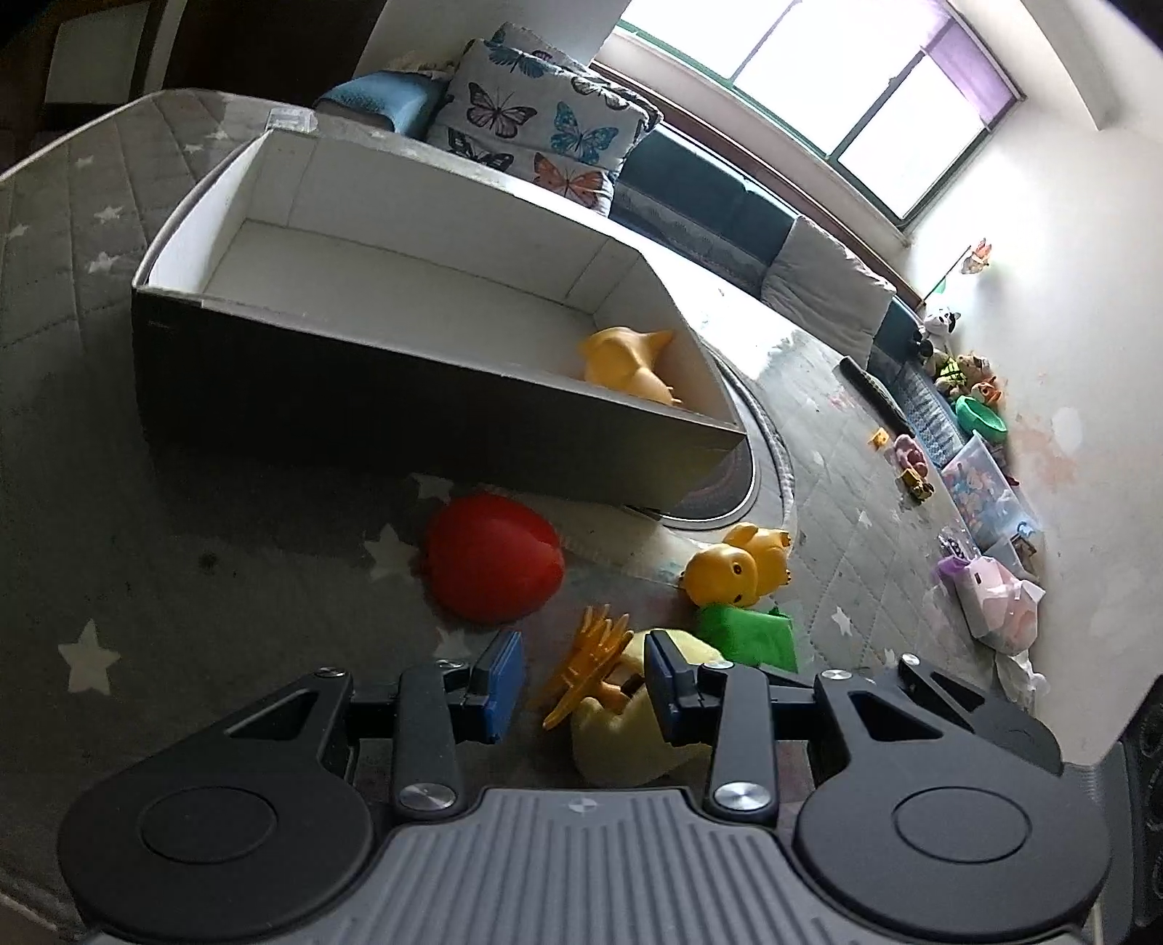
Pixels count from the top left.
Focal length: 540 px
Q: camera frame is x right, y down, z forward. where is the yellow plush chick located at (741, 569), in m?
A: (0.075, 0.027, 0.255)
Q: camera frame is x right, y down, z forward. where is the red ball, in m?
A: (-0.034, 0.018, 0.200)
